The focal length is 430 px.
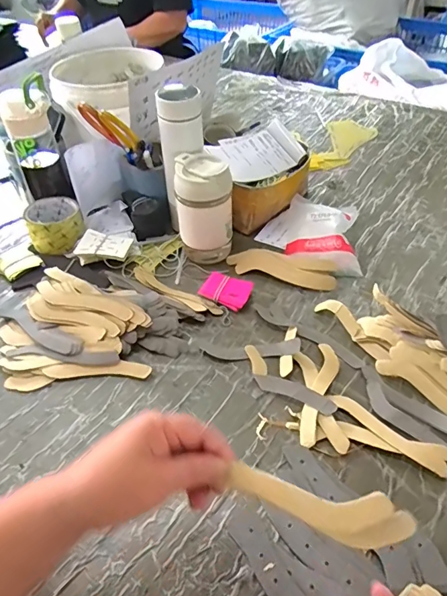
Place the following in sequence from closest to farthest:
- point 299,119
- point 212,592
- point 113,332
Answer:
1. point 212,592
2. point 113,332
3. point 299,119

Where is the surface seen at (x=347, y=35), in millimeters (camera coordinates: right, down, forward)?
(634, -1342, 2225)

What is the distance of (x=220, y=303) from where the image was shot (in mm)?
617

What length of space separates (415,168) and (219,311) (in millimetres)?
555

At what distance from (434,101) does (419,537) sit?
1.344 m

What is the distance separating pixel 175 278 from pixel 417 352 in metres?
0.356

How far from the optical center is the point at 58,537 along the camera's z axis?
1.004 ft

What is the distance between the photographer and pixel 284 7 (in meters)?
2.369

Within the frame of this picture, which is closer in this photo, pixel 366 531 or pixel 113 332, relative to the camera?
pixel 366 531

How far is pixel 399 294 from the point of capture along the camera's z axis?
2.073 feet

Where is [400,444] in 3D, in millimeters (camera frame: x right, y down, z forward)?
(187, 155, 459)

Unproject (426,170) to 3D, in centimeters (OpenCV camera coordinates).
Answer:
(40.8, -25.7, 87.3)

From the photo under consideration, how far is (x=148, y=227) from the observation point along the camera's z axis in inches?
28.08

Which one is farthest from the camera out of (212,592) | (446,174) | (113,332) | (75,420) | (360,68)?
(360,68)

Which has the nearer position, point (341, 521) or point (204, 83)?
point (341, 521)

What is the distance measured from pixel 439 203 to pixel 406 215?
80mm

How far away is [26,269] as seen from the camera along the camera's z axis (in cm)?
68.7

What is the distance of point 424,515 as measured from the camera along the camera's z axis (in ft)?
1.368

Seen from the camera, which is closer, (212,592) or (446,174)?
(212,592)

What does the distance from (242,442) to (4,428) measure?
0.894ft

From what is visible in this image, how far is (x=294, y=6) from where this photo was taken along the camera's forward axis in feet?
7.796

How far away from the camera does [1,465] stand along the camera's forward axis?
0.463 m

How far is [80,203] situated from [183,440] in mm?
540
